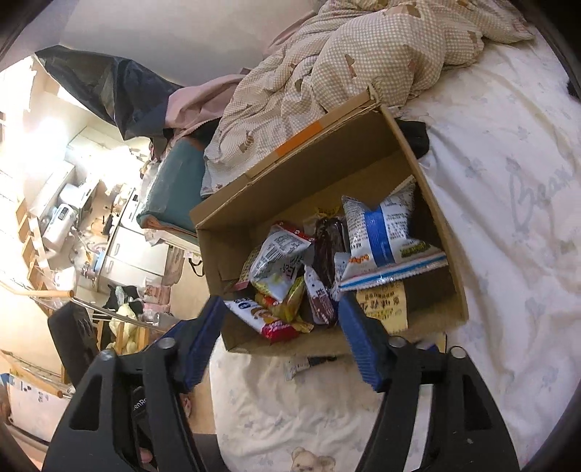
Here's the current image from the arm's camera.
I'm wondering how far the spot at pixel [120, 348] is from the spot at pixel [291, 91].
(A) 3695 mm
(B) 2130 mm
B
I'm wondering how far the spot at pixel [355, 210] is from the spot at pixel [319, 188].
(A) 89 mm
(B) 48 mm
A
I'm wondering how far the spot at pixel [295, 123] is from the spot at pixel [320, 294].
(A) 551 mm
(B) 390 mm
B
In this picture, how far from the camera is the spot at pixel [319, 188]?
(A) 289 mm
(B) 699 mm
(C) 449 mm
(D) 1087 mm
A
what is distance of the spot at pixel [229, 332] to the camera
(A) 283 mm
(B) 201 mm
A
the camera and the spot at pixel [355, 210] less than 100 mm apart?
(A) Yes
(B) No
B
